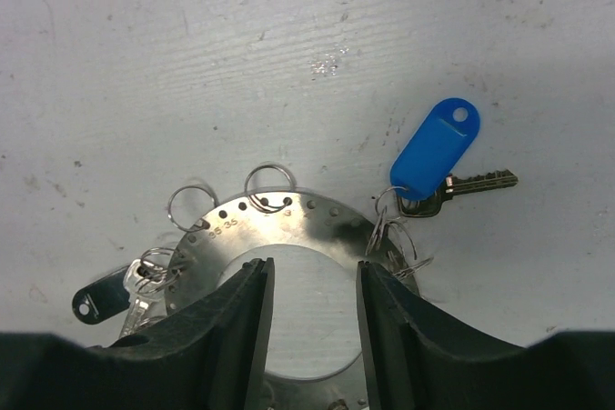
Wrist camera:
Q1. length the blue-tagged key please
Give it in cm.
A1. About 4.9 centimetres

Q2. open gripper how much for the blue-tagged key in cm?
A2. About 2.2 centimetres

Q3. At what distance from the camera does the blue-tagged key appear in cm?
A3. About 16.8 centimetres

